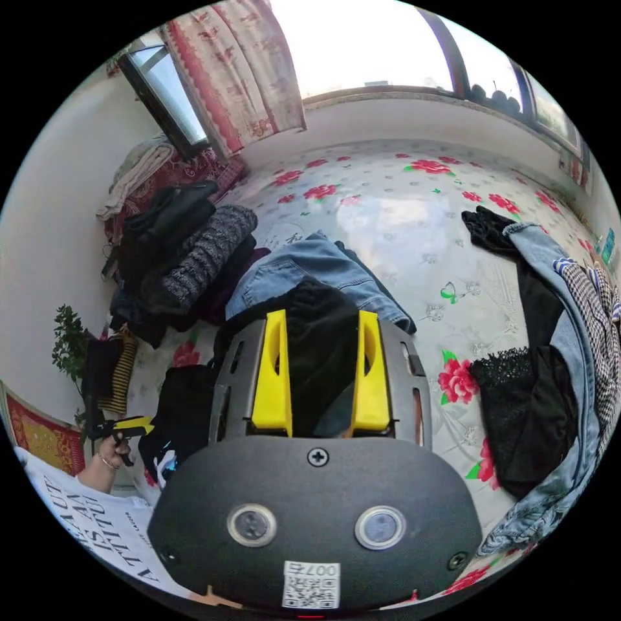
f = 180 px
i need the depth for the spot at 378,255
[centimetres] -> Looks like 44.5 cm.
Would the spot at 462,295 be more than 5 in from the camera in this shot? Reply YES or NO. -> YES
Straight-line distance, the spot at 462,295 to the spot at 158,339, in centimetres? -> I'd say 100.8 cm.
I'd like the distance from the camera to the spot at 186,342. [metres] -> The depth is 0.526 m.
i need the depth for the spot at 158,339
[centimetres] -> Its depth is about 57.9 cm.
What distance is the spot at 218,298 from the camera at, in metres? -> The depth is 0.439 m.
